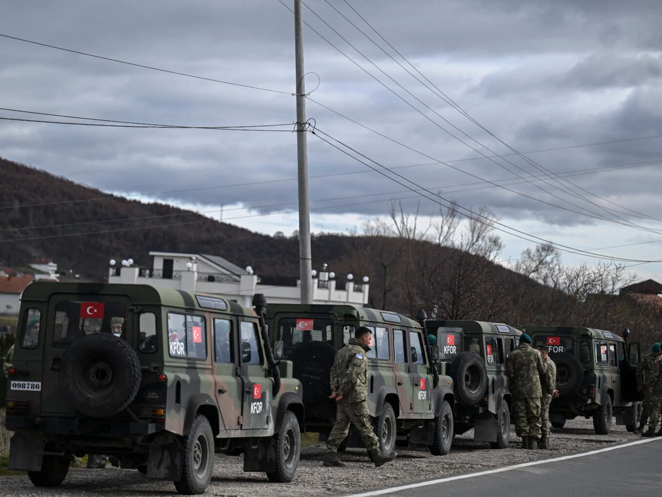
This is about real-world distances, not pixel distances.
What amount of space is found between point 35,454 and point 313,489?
3.27 metres

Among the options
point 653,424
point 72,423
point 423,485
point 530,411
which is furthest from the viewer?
point 653,424

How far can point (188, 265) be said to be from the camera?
3042 inches

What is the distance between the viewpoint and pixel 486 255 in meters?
38.6

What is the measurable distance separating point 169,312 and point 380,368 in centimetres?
551

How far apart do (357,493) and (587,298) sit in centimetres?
3866

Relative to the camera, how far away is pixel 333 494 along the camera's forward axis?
1096 cm

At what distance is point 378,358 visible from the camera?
14982 mm

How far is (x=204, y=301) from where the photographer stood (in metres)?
10.9

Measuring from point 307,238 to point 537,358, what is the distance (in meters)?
5.68

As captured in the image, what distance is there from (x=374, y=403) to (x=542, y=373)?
5.51 metres

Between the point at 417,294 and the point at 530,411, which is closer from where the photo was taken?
the point at 530,411

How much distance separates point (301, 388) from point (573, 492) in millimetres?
3730

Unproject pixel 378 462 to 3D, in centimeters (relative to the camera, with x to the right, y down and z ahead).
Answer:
(67, 303, 1379)

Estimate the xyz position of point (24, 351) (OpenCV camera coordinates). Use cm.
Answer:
(-324, 109, 1018)

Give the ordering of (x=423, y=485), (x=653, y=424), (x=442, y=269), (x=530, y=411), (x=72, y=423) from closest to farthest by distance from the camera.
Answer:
1. (x=72, y=423)
2. (x=423, y=485)
3. (x=530, y=411)
4. (x=653, y=424)
5. (x=442, y=269)

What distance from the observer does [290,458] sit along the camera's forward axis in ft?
40.6

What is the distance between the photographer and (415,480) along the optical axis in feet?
41.4

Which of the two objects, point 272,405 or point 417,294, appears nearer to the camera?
point 272,405

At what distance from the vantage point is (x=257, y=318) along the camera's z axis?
12138 mm

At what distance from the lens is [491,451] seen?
18027 mm

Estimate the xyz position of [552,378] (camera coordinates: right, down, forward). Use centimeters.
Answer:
(432, 254, 1901)

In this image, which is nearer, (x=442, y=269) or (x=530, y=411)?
(x=530, y=411)
